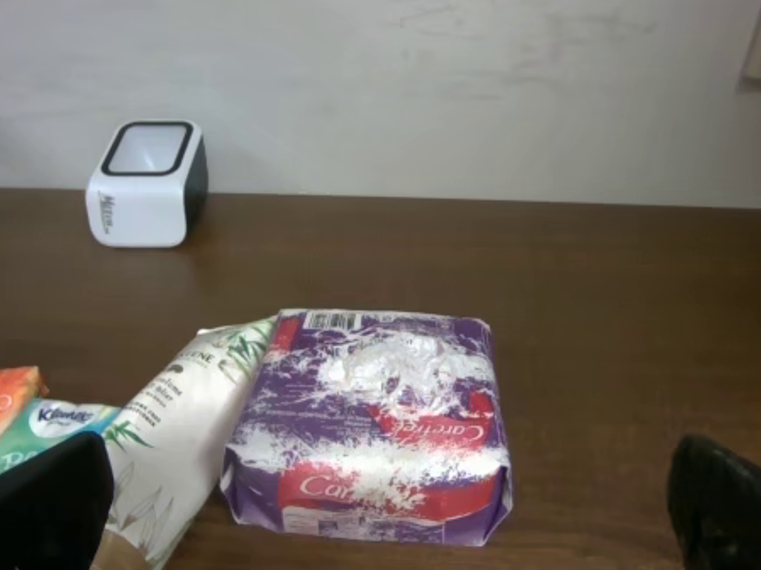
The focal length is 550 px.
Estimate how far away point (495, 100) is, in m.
0.574
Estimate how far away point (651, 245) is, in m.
0.539
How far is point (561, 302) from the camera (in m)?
0.449
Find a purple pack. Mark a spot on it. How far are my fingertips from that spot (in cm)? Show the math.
Where the fingertips would meet: pixel (380, 464), depth ≈ 9.5 cm
Purple pack: pixel (365, 453), depth ≈ 24.0 cm
Ahead = object depth - fingertip depth = 24.0 - 9.5 = 14.5 cm
Right of the fingertips ≈ -0.7 cm
Down from the fingertips ≈ 4.9 cm
Distance = √(ahead² + right² + down²) = √(14.5² + (-0.7)² + 4.9²) = 15.3 cm
